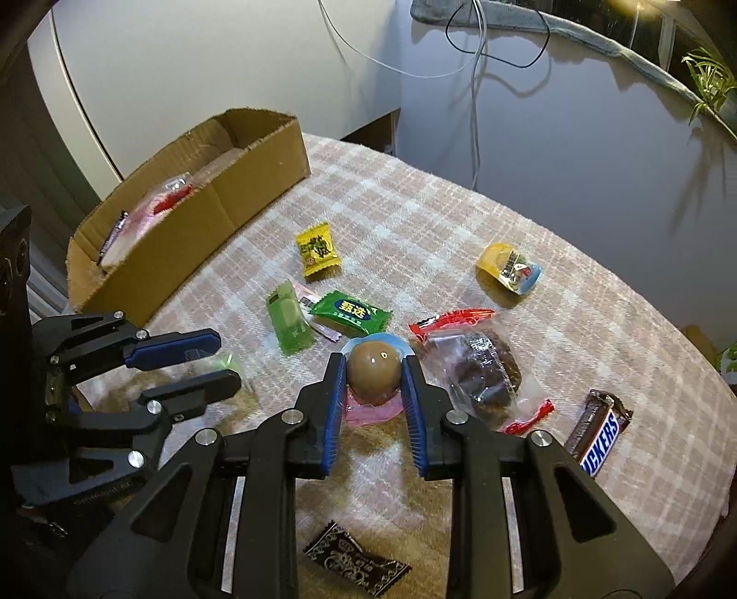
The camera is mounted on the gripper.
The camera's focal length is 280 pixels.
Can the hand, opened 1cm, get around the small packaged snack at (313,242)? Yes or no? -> No.
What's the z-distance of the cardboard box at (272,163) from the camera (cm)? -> 22cm.
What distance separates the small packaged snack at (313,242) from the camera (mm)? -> 204mm.
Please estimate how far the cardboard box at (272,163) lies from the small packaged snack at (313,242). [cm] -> 9cm.
